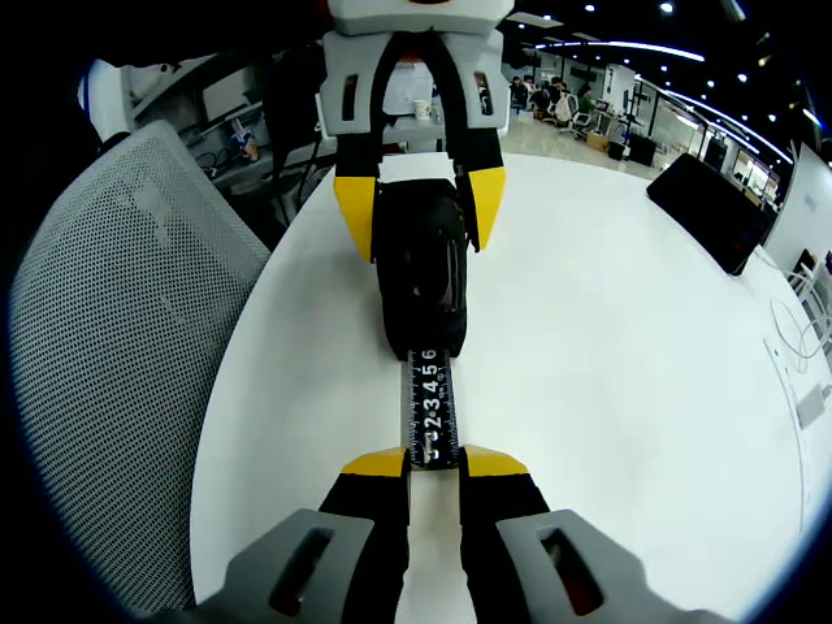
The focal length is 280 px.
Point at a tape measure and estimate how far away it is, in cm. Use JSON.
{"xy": [434, 441], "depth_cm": 12.1}
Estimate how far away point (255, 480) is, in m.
0.11
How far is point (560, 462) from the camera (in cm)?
11.7
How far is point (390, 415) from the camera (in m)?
0.14
